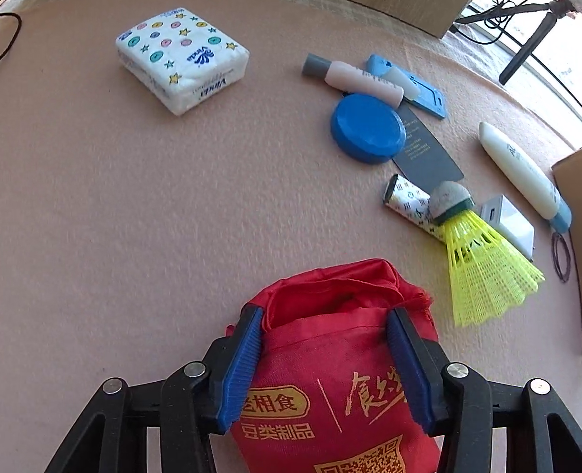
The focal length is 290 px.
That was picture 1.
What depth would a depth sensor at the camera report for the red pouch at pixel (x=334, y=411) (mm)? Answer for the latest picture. 88 mm
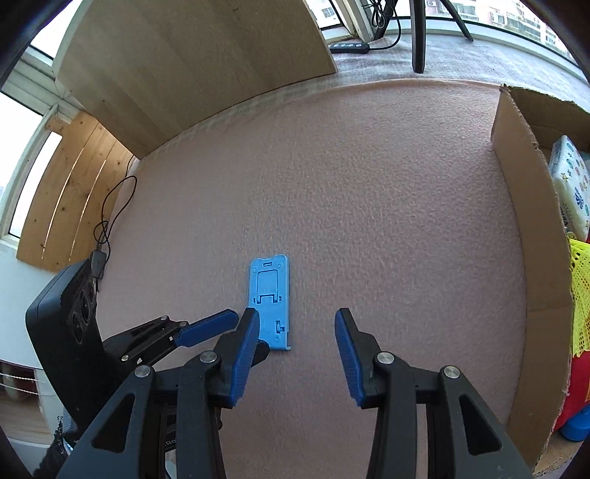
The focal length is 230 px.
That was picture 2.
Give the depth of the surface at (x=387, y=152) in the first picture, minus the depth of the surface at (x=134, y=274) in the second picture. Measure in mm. -149 mm
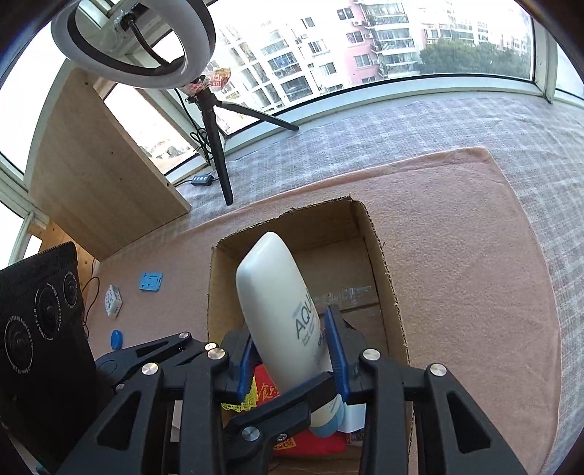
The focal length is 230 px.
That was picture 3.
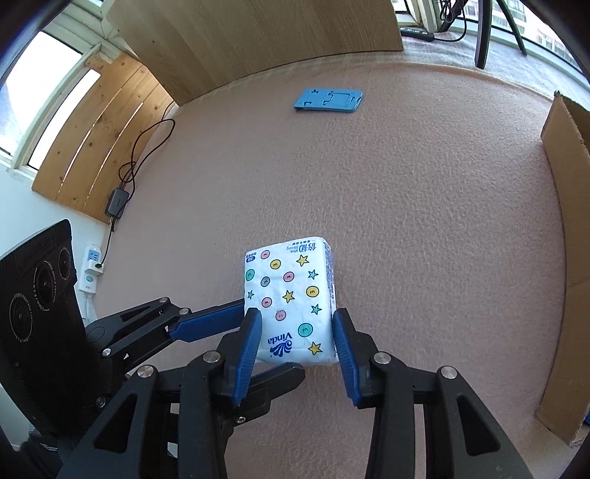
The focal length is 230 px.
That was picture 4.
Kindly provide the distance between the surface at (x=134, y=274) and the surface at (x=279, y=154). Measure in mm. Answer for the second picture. 304 mm
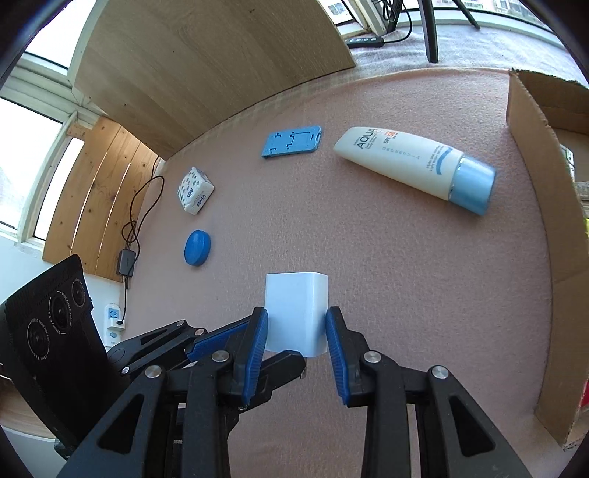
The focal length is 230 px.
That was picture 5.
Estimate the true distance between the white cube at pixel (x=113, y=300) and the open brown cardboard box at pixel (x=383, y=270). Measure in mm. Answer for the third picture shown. 548 mm
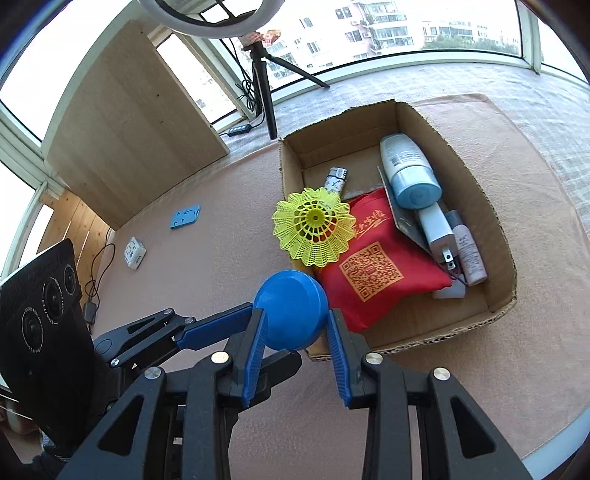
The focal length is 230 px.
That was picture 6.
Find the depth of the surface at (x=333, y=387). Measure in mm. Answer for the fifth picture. 156 mm
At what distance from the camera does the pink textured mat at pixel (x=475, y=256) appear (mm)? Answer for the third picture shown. 180 mm
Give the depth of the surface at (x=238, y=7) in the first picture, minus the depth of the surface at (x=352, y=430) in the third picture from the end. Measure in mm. 67 mm
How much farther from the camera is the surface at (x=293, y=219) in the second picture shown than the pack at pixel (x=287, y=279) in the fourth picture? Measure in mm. 72 mm
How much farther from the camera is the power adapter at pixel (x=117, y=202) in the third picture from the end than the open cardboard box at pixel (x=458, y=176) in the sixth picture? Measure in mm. 232 mm
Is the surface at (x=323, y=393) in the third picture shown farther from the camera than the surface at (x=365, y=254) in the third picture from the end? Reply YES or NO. NO
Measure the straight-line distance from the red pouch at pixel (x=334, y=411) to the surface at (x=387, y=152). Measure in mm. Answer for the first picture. 143 mm
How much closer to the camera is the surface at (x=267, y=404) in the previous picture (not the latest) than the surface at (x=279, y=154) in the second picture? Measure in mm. 44 mm
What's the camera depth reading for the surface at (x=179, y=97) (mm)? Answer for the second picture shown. 299 mm
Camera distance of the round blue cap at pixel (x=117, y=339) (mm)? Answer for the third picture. 360 mm
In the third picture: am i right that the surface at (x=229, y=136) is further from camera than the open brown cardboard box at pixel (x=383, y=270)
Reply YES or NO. YES
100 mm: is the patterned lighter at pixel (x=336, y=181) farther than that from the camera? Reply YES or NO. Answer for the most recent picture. YES
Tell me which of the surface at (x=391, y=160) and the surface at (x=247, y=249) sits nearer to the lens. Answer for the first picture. the surface at (x=247, y=249)
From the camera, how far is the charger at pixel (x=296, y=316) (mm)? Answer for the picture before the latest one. 116 mm
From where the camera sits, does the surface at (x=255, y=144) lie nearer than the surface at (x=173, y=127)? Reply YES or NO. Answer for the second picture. YES
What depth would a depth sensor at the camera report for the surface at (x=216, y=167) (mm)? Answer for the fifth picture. 337 mm
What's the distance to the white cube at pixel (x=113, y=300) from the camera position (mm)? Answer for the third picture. 393 mm
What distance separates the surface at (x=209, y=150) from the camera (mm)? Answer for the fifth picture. 375 mm
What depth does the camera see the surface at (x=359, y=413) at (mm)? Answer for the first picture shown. 87 mm
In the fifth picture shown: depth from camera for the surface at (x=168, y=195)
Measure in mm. 433 mm
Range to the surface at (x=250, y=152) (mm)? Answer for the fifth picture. 292 mm
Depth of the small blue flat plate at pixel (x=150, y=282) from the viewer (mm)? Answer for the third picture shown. 379 mm
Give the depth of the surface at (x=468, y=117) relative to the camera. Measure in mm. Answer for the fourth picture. 143 mm
